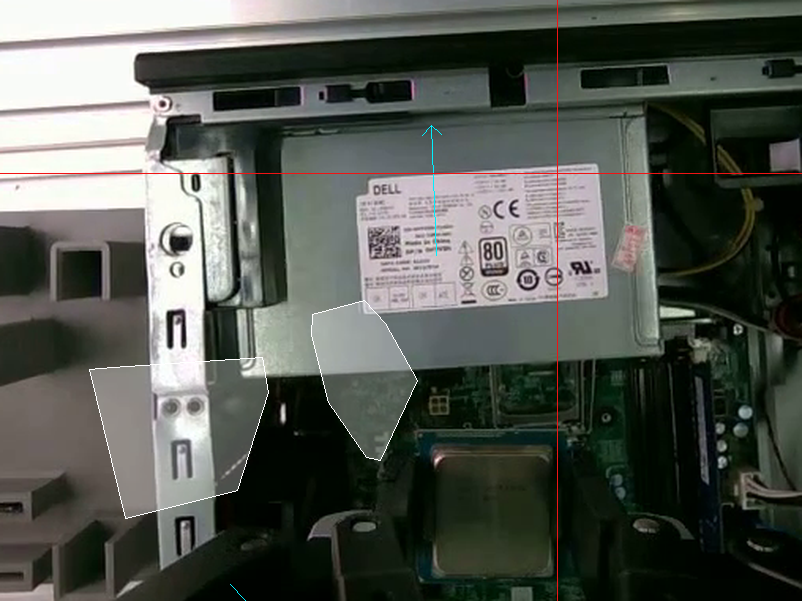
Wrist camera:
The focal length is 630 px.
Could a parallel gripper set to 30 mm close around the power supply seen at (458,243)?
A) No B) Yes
A
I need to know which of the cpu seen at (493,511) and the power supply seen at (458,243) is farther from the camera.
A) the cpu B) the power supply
B
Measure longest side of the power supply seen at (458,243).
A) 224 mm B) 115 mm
B
